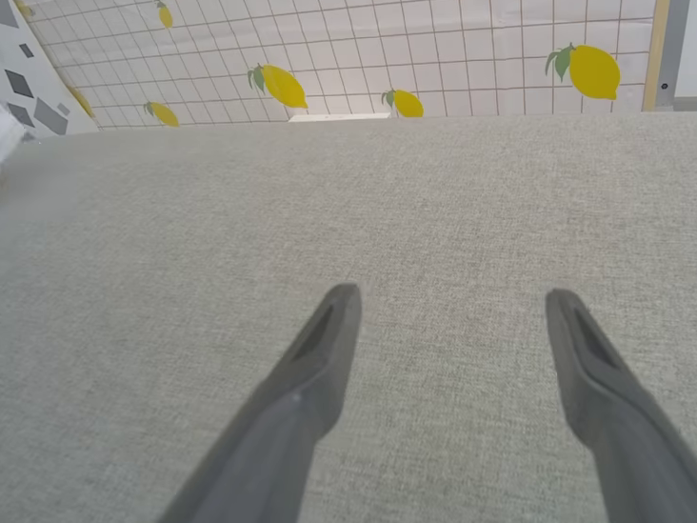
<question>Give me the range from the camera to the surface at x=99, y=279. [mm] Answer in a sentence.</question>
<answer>The z-distance from the camera to the surface at x=99, y=279 is 264 mm.</answer>
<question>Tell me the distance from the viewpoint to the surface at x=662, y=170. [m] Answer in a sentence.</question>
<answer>The camera sees the surface at x=662, y=170 at a depth of 0.216 m.</answer>
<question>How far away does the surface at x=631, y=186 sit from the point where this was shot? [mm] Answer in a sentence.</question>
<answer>The surface at x=631, y=186 lies at roughly 211 mm from the camera.</answer>
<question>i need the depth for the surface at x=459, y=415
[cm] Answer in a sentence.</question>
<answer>The estimated depth of the surface at x=459, y=415 from the camera is 14.8 cm.</answer>
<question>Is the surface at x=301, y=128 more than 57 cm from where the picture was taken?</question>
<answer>No</answer>
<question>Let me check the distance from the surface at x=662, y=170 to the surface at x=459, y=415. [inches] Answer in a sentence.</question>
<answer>From the surface at x=662, y=170 to the surface at x=459, y=415 it is 6.8 in.</answer>
